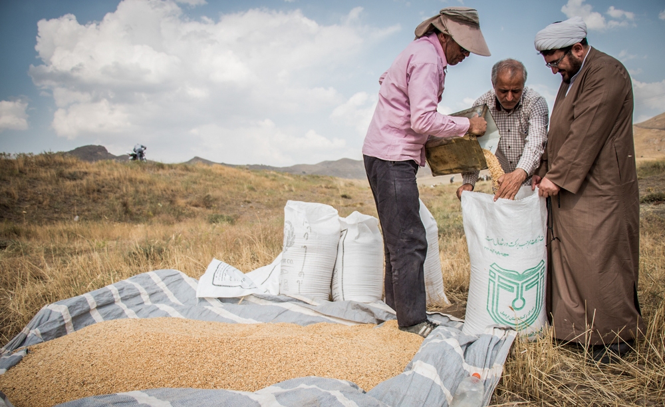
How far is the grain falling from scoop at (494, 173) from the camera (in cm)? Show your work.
Endpoints: (484, 148), (496, 191)
Physical size ≈ 24.8 cm
Size in pixels = sqrt((496 - 484)^2 + (191 - 148)^2) = 45 px
Focal length ≈ 380 px
Distance = focal length * physical size / size in pixels = 380 * 24.8 / 45 = 209.4 cm
